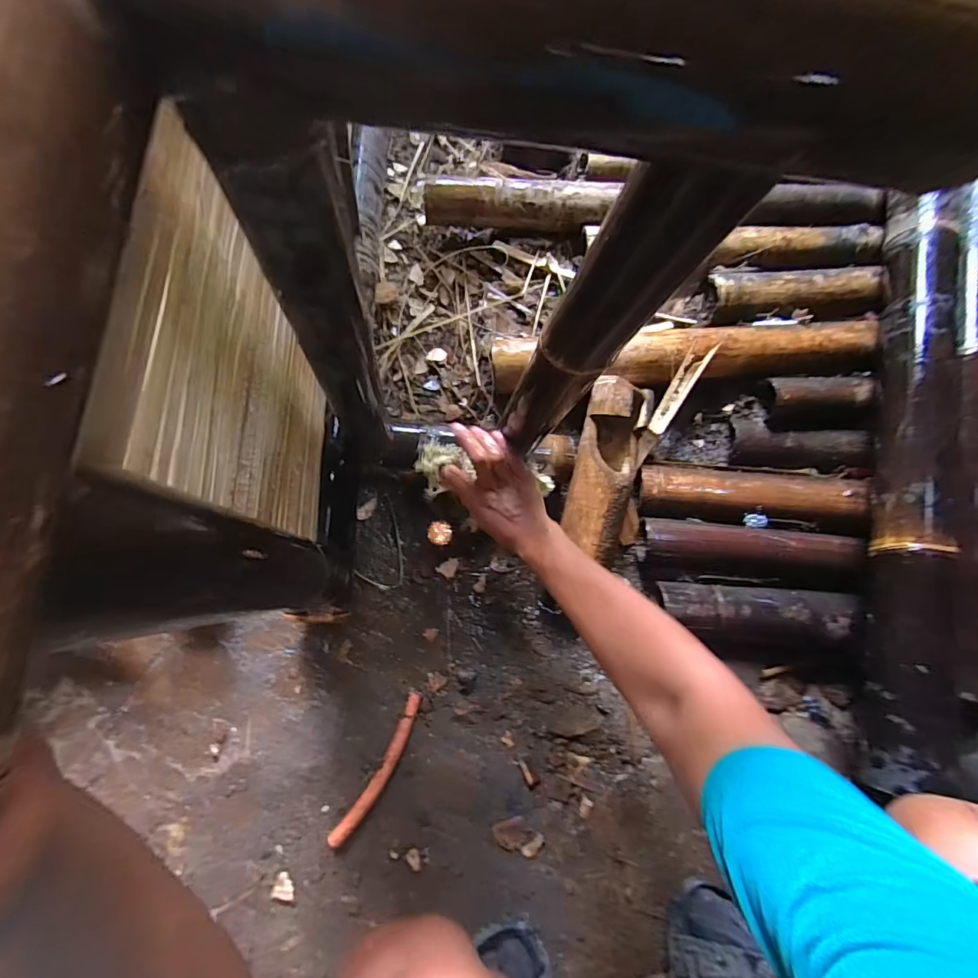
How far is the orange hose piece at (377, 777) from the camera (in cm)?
59.2
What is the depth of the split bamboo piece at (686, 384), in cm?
68.6
